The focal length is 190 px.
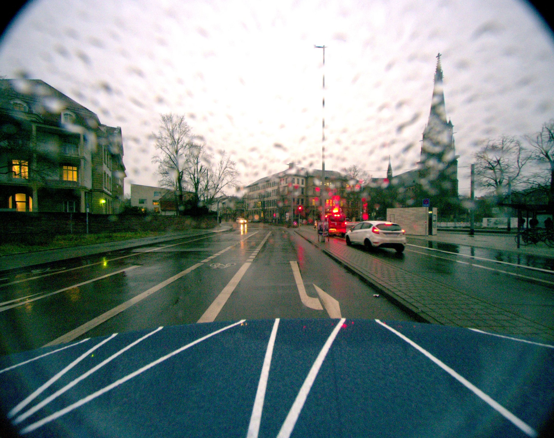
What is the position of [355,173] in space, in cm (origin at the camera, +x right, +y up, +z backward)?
(2718, 1668, -6826)

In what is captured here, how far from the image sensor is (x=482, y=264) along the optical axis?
24.7 ft

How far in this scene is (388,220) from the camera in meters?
21.2

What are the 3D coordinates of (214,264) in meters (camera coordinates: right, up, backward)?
(-2.49, -1.69, -7.66)

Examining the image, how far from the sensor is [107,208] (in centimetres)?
3498

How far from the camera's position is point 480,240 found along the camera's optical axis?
16055mm

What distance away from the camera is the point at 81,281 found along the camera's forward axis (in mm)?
5836

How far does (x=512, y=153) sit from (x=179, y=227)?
72138mm

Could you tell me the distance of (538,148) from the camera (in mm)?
39434

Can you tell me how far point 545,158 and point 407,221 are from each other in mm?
40188

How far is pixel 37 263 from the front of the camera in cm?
782

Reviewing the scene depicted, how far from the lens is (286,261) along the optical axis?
7.87m

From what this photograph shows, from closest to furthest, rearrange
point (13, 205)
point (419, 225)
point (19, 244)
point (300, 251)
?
point (300, 251) → point (19, 244) → point (419, 225) → point (13, 205)

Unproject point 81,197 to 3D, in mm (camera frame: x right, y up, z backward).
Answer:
(-30384, 3622, -30036)

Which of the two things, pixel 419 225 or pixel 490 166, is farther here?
pixel 490 166

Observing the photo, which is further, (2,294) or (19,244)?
(19,244)

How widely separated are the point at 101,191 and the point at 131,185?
52.6 meters

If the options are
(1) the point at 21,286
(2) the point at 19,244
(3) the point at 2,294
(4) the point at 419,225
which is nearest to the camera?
(3) the point at 2,294

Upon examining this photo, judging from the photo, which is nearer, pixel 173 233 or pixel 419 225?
pixel 419 225

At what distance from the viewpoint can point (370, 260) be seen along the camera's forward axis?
7127mm

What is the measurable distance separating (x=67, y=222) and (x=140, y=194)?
65.5 metres

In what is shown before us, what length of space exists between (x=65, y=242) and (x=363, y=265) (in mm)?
17676

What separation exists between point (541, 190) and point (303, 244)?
187 feet
